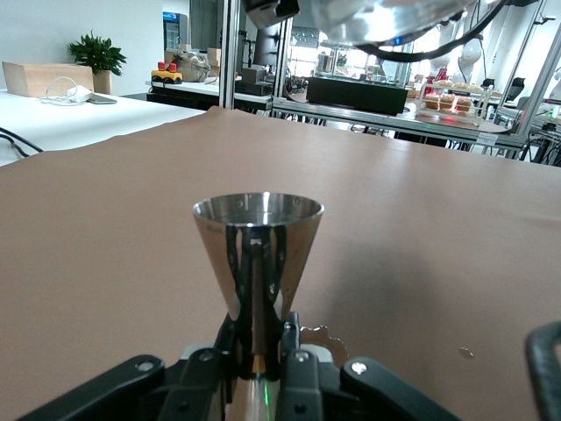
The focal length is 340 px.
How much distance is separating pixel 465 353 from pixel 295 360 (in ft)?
0.72

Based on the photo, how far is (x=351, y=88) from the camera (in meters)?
1.65

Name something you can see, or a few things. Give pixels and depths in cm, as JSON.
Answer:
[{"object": "jigger", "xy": [259, 241], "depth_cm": 10.3}]

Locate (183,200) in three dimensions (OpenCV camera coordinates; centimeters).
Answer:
(-13.8, -1.9, 47.0)

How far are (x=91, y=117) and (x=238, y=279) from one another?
0.98 metres

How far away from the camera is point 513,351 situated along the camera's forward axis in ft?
0.92

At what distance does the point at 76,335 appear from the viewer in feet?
0.79

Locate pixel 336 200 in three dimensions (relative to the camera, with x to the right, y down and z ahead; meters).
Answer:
(0.084, -0.022, 0.540)

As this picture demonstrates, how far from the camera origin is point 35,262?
30.8 centimetres

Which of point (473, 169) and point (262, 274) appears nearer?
point (262, 274)

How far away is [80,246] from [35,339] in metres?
0.12

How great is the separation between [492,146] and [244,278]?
1791mm

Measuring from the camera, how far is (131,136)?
2.418 ft

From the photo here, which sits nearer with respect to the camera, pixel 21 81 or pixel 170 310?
pixel 170 310

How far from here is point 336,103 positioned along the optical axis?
1691 millimetres

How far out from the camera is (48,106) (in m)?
0.96

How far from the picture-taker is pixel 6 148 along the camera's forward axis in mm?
597

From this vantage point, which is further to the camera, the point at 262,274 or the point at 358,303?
the point at 358,303
